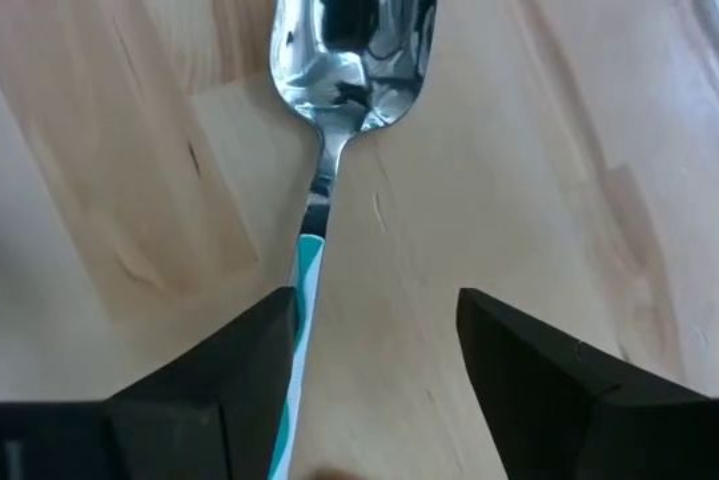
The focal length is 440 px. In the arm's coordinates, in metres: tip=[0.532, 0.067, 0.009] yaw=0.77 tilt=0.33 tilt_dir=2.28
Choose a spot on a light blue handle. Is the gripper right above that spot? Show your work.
Light blue handle: pixel (310, 242)
Where the gripper would land: (386, 307)
Offset right in the image ≈ -0.019 m
Offset up in the image ≈ 0.017 m
Image right, in the arm's axes = (cos(yaw), sin(yaw)) = (cos(0.77), sin(0.77)) = (0.718, 0.696)
Image up, in the arm's axes = (-sin(yaw), cos(yaw)) = (-0.696, 0.718)
Move = offset right · image right + offset up · image up = -0.019 · (0.718, 0.696) + 0.017 · (-0.696, 0.718) = (-0.025, -0.001) m
Target = tip + move = (0.532, 0.067) + (-0.025, -0.001) = (0.507, 0.066) m
Distance to move = √((-0.025)² + (-0.001)²) = 0.025 m
Lined up (within 0.02 m)? 0.025 ≥ 0.02, so no
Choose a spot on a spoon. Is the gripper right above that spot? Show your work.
Spoon: pixel (349, 44)
Where the gripper would land: (386, 307)
Offset right in the image ≈ -0.010 m
Offset up in the image ≈ 0.064 m
Image right, in the arm's axes = (cos(yaw), sin(yaw)) = (cos(0.77), sin(0.77)) = (0.718, 0.696)
Image up, in the arm's axes = (-sin(yaw), cos(yaw)) = (-0.696, 0.718)
Move = offset right · image right + offset up · image up = -0.010 · (0.718, 0.696) + 0.064 · (-0.696, 0.718) = (-0.052, 0.039) m
Target = tip + move = (0.532, 0.067) + (-0.052, 0.039) = (0.480, 0.106) m
Distance to move = √((-0.052)² + 0.039²) = 0.065 m
Lined up (within 0.02 m)? 0.065 ≥ 0.02, so no
